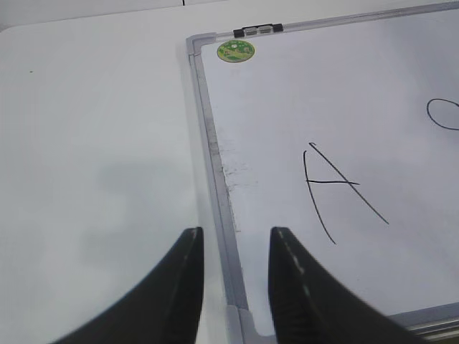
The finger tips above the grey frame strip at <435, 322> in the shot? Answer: Yes
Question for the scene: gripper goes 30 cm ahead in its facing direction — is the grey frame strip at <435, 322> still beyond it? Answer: No
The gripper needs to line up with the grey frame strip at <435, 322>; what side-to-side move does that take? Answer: 15.7 cm right
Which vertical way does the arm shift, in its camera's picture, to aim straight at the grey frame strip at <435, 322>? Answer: Down
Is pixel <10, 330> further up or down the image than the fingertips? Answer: Down
